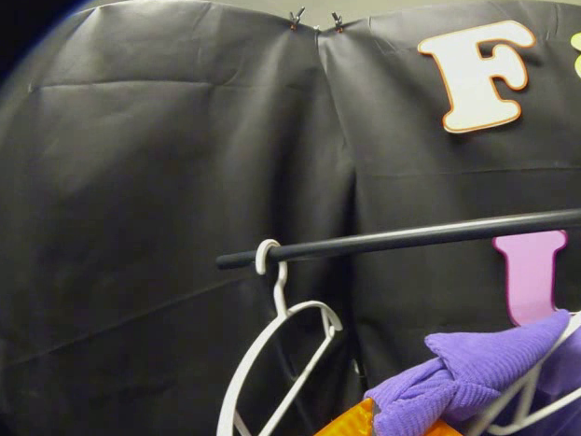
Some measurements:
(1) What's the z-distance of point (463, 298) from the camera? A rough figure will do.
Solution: 50 cm
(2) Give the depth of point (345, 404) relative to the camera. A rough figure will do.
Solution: 56 cm
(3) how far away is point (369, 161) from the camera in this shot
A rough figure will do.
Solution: 62 cm
